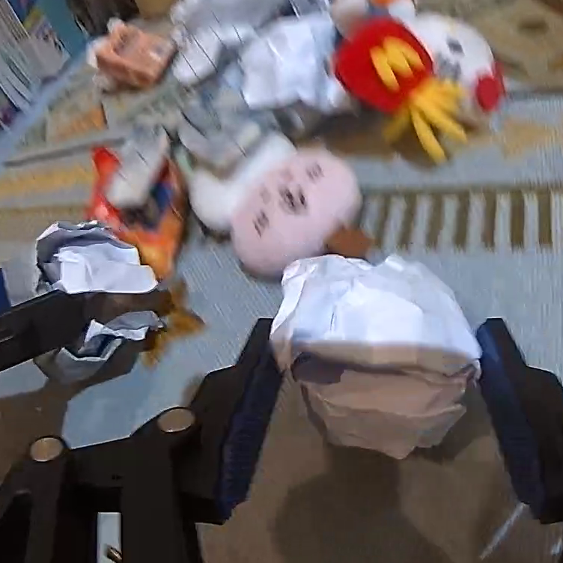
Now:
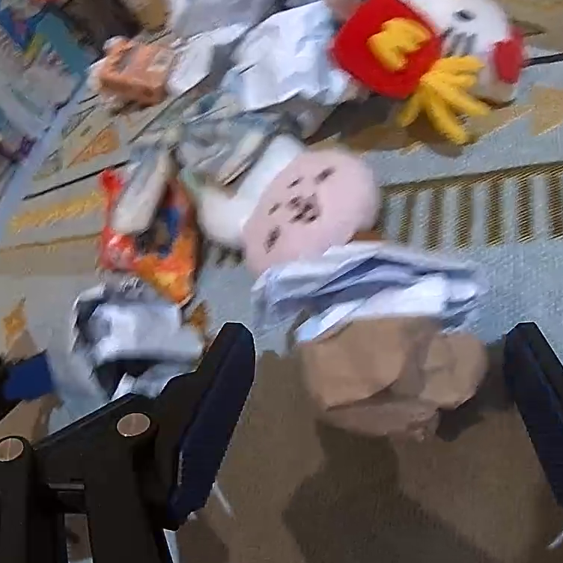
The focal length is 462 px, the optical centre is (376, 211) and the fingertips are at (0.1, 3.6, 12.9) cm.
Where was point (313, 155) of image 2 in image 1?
[303, 154]
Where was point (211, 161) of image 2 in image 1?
[209, 148]
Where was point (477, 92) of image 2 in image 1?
[458, 116]
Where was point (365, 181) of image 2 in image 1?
[349, 183]
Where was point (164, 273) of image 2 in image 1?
[149, 248]
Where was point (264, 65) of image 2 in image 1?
[268, 68]
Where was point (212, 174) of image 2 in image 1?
[210, 160]
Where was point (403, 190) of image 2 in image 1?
[381, 195]
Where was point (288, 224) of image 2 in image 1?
[279, 215]
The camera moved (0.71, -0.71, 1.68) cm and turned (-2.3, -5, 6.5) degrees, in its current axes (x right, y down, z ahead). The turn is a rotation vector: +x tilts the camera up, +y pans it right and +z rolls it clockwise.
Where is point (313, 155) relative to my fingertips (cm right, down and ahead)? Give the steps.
Same point in image 1: (303, 154)
Lens distortion: small
With the camera's turn undone = (303, 154) rotated by (2.3, 5, -6.5) degrees = (337, 142)
Shift in x = 337 − 313 = 24 px
Pixels from centre = 337 − 376 = -39 px
Depth = (focal length × move right − pixels from centre × move ahead) ÷ shift = (462 × 0.71 − (-39) × 1.68) ÷ 24 = (328.02 − (-65.52)) ÷ 24 = 393.54 ÷ 24 = 16.4 cm
Right of the camera = (x − centre x) × depth ÷ focal length = (313 − 376) × 16.4 ÷ 462 = -2.2 cm
Down from the camera = (y − centre y) × depth ÷ focal length = (155 − 211) × 16.4 ÷ 462 = -2.0 cm
Offset = (right, down, depth) − fingertips = (-2.2, -2.0, 16.4) − (0.1, 3.6, 12.9) = (-2.3, -5.6, 3.5) cm
Is that point where the fingertips would close? no
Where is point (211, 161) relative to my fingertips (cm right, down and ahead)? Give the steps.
Same point in image 1: (209, 148)
Lens distortion: small
With the camera's turn undone = (209, 148) rotated by (2.3, 5, -6.5) degrees = (246, 148)
Shift in x = 246 − 211 = 35 px
Pixels from centre = 246 − 376 = -130 px
Depth = (focal length × move right − pixels from centre × move ahead) ÷ shift = (462 × 0.71 − (-130) × 1.68) ÷ 35 = (328.02 − (-218.4)) ÷ 35 = 546.42 ÷ 35 = 15.6 cm
Right of the camera ≈ -5.8 cm
Down from the camera ≈ -1.8 cm
Offset = (right, down, depth) − fingertips = (-5.8, -1.8, 15.6) − (0.1, 3.6, 12.9) = (-5.9, -5.4, 2.7) cm
Is that point where the fingertips would close? no
